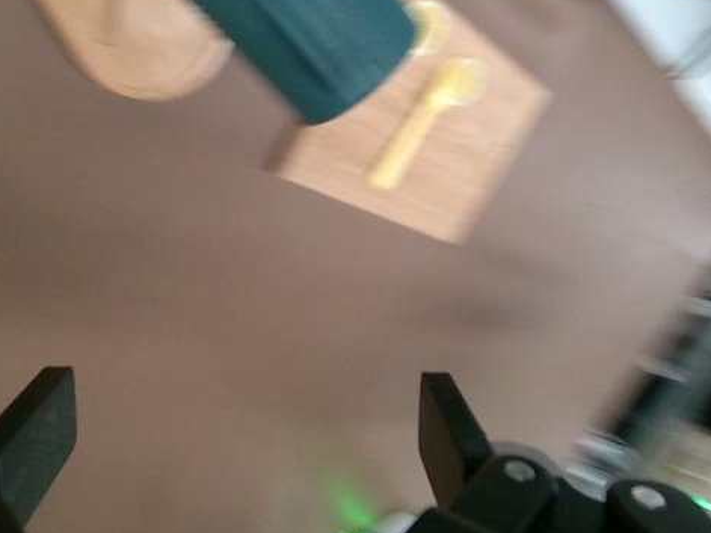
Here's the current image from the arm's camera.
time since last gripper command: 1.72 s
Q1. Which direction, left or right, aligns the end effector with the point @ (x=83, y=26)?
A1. Left

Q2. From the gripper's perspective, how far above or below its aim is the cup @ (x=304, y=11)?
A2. 12.4 cm up

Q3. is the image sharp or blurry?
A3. Blurry, looks like motion blur

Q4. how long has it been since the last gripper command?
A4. It's been 1.72 s since the last gripper command.

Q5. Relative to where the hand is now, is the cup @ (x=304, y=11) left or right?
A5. Right

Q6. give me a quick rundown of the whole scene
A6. A tilted, blurry view of a brownish surface, with black gripper parts along the bottom edge. At the top there's a dark teal container, a rounded light wood piece and a rectangular wooden board with a yellow spoon-like utensil on it. A green glow shows near the bottom.

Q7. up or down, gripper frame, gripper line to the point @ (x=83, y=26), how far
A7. 15.9 cm up

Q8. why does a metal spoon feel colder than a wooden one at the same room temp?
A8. Metal conducts heat away from your hand much faster than wood does.

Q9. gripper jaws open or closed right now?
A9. Open

